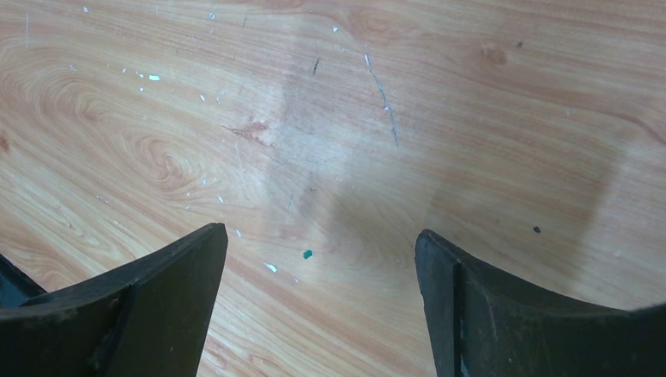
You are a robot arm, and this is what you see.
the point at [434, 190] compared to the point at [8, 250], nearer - The point at [434, 190]
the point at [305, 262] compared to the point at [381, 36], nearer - The point at [381, 36]
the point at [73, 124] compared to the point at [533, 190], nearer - The point at [533, 190]
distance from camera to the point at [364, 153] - 6.2 inches
